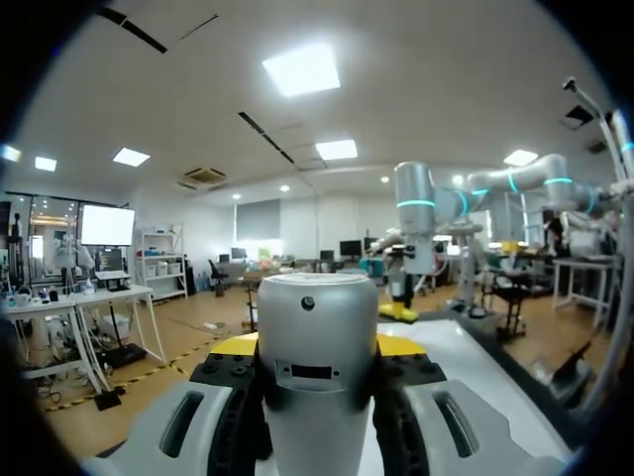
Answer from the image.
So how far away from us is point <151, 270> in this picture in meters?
Estimated at 3.15 m.
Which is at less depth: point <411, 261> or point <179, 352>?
I'd say point <411, 261>.
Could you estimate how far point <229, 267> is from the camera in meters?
It's roughly 5.10 m from the lens.
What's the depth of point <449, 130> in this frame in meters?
Around 2.31 m.
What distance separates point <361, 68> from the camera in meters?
I'd estimate 1.42 m.
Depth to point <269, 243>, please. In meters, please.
Around 5.21 m.
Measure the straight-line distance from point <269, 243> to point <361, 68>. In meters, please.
Straight line: 4.44 m.
